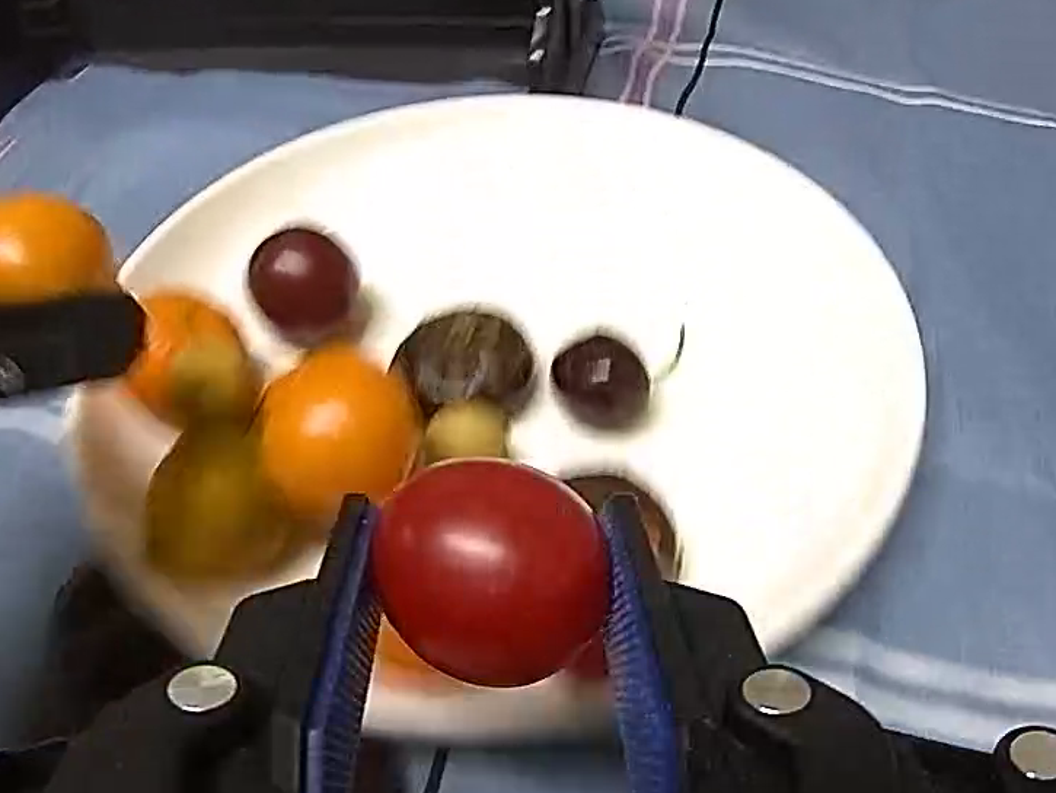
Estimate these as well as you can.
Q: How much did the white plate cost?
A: The photo can't tell me what the plate cost.
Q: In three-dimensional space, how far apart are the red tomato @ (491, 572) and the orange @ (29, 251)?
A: approximately 11.2 cm
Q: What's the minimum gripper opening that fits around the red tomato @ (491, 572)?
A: approximately 2.9 cm
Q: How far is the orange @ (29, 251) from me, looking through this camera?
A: approximately 15.6 cm
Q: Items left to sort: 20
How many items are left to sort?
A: 20 items
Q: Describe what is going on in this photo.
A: A black gripper with blue-lined jaws is holding a shiny red, rounded item above a white plate. The plate has several small round items on it in orange, dark red, brown and greenish yellow. It sits on a blue cloth with pale lines, and another dark gripper part at the left is next to an orange item.
